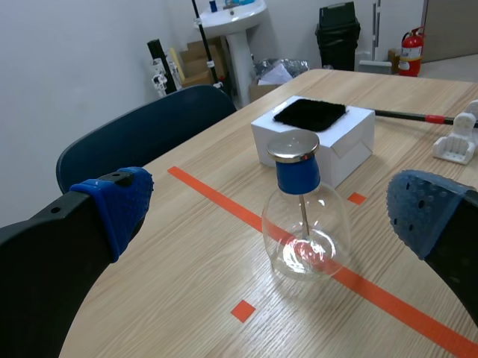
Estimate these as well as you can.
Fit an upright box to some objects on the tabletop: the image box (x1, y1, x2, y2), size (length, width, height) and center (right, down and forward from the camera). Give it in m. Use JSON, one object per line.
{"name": "clear glass bottle", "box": [262, 130, 350, 280], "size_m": [0.083, 0.059, 0.156], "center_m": [0.066, 0.038, 0.292]}

